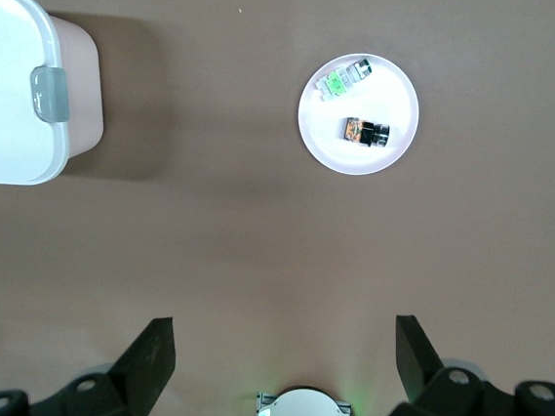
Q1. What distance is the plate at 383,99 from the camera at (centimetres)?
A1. 58.2 cm

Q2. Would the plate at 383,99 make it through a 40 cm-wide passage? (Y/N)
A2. Y

